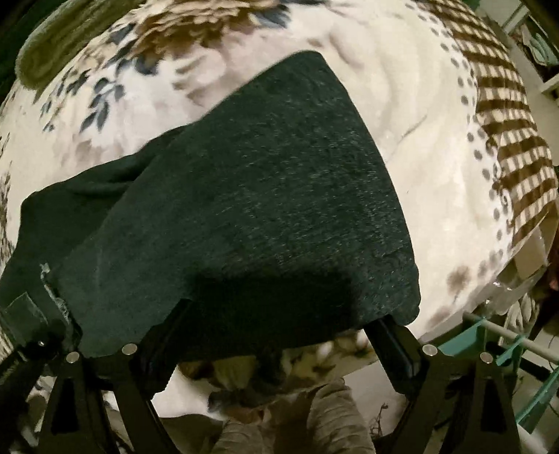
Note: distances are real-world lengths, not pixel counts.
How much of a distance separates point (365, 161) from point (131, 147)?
168 mm

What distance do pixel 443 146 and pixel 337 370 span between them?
204 mm

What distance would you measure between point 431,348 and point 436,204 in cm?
12.3

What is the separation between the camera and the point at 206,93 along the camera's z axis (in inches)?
5.37

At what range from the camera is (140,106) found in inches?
5.50

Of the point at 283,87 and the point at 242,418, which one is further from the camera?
the point at 242,418

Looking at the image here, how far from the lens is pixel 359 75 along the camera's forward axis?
5.16 inches

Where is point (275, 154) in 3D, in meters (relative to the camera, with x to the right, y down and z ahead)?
(-0.002, -0.033, 0.097)

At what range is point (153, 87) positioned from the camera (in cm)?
13.7

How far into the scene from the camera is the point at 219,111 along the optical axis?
101 mm

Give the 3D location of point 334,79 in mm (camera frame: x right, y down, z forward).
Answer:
(26, -69, 87)

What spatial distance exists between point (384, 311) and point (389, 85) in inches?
6.18

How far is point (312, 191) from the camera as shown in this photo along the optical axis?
0.10 m

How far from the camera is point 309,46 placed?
12.8 centimetres

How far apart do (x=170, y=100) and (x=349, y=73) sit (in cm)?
13.4

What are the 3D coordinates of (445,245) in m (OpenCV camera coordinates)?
(0.132, 0.013, 0.144)

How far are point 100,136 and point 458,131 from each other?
0.32m

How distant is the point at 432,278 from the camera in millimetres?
145

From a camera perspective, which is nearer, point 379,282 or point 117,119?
point 379,282

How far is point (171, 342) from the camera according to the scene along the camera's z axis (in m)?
0.07
